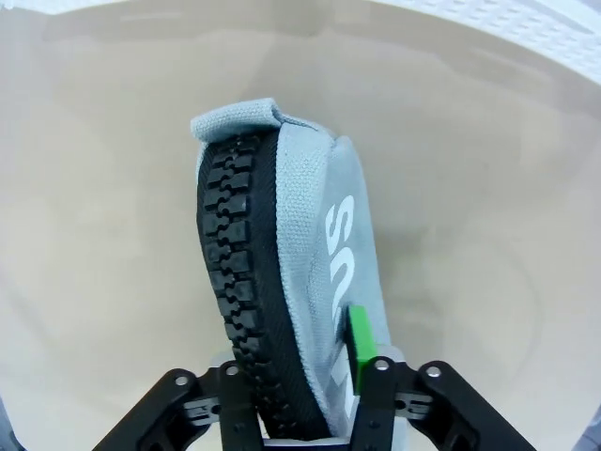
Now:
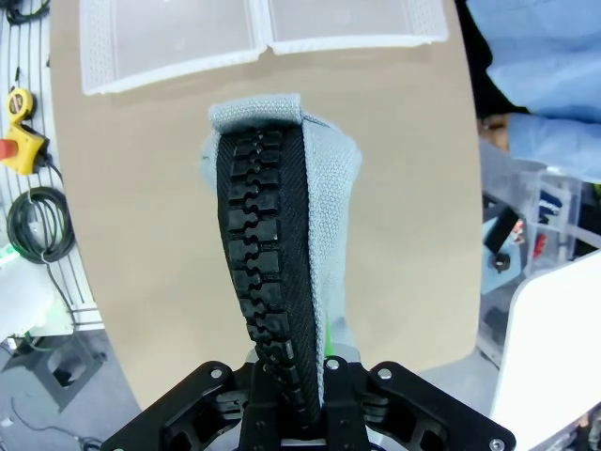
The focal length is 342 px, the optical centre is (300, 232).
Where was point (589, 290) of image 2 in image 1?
out of view
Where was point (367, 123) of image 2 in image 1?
[494, 220]
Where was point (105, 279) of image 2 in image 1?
out of view
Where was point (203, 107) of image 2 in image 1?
[154, 65]
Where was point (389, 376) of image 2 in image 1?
on the gripper
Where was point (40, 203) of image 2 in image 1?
out of view
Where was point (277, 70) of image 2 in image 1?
[332, 27]
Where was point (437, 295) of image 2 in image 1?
out of view
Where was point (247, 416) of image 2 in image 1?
on the gripper
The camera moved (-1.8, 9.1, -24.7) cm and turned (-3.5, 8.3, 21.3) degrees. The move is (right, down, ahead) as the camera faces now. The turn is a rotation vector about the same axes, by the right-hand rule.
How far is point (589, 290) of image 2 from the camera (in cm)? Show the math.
Match in image 1: out of view, so can't triangulate
Depth: about 55.5 cm
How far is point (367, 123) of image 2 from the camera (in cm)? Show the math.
Match in image 1: (494, 220)
Lens distortion: too large to triangulate
Depth: about 42.1 cm
